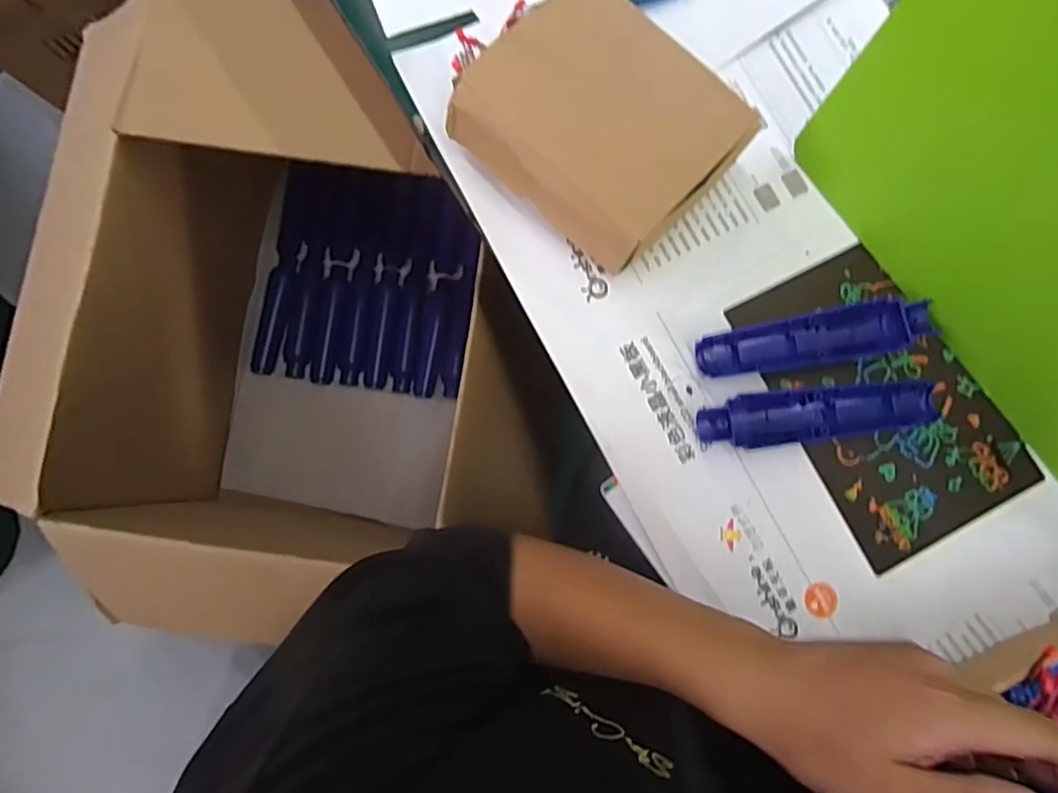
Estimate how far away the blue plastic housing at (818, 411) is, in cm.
45.1
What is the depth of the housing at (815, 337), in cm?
46.0
